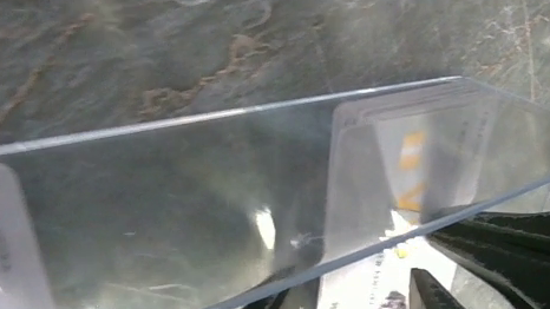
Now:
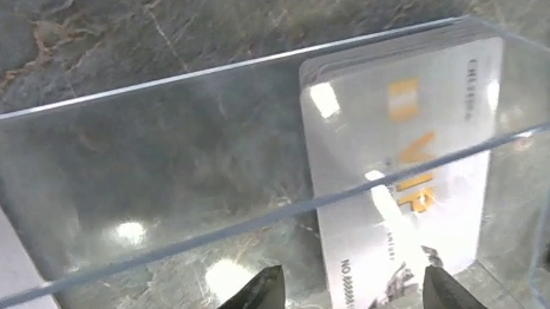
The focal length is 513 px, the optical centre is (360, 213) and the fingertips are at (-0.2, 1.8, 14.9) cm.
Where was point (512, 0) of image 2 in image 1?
[539, 42]
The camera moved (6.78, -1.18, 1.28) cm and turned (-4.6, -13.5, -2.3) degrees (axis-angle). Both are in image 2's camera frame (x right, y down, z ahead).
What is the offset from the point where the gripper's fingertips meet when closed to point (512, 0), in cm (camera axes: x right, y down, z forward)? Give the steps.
Same point in image 1: (539, 42)
Lens distortion: small
Without the rotation = (539, 42) rotated by (4.6, 13.5, 2.3) degrees = (708, -19)
Disparity in x = 708 - 512 = 196 px
Pixels from centre = 708 - 360 = 348 px
Depth = (focal length * move right - pixels from centre * move ahead) / disparity = (513 * 6.78 - 348 * 1.28) / 196 = (3478.14 - 445.44) / 196 = 3032.7 / 196 = 15.5 cm
Right of the camera = (x - centre x) * depth / focal length = (512 - 360) * 15.5 / 513 = 4.6 cm
Down from the camera = (y - centre y) * depth / focal length = (0 - 213) * 15.5 / 513 = -6.4 cm
Offset = (right, down, depth) - fingertips = (4.6, -6.4, 15.5) - (-0.2, 1.8, 14.9) = (4.8, -8.2, 0.6) cm
Between the fingers? no
